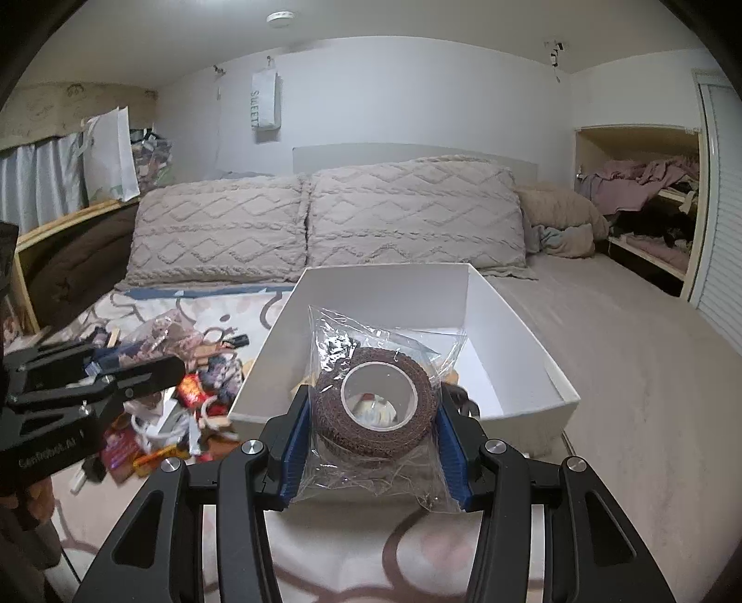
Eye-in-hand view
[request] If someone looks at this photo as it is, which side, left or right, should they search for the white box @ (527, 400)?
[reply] right
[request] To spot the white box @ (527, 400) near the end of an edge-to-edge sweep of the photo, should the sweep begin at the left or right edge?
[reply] left
